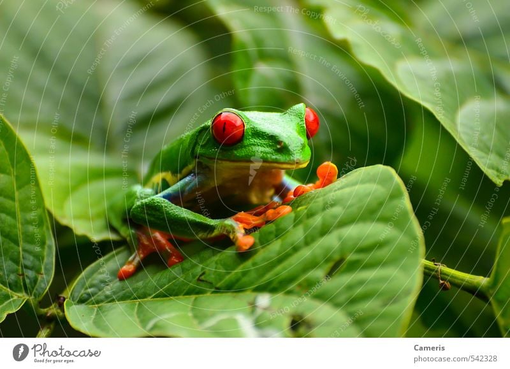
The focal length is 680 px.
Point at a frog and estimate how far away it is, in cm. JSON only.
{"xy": [219, 183], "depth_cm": 12.5}
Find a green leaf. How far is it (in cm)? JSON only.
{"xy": [279, 275], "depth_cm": 10.6}
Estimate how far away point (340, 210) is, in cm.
10.4
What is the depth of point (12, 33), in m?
0.14
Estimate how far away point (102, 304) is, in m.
0.11
